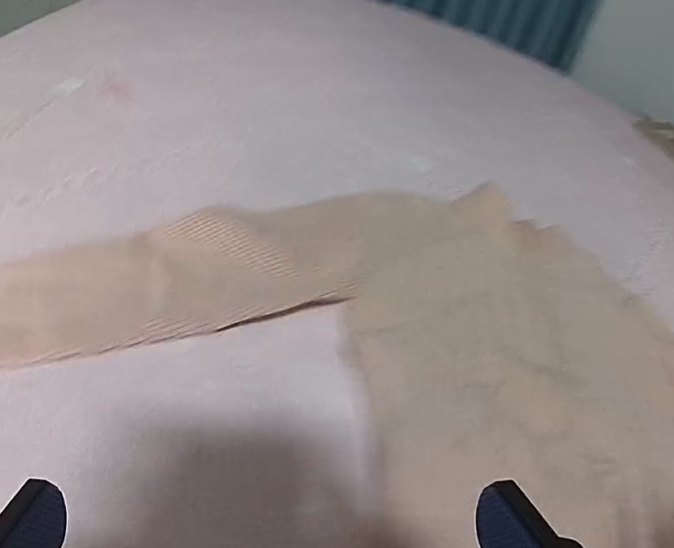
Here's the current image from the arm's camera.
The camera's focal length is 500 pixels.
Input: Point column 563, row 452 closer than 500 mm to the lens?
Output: yep
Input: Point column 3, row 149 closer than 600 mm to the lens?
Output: yep
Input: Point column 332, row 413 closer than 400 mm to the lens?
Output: yep
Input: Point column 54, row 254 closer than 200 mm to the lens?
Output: nope
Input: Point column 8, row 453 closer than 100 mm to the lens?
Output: nope
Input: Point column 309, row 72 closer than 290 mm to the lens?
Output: nope
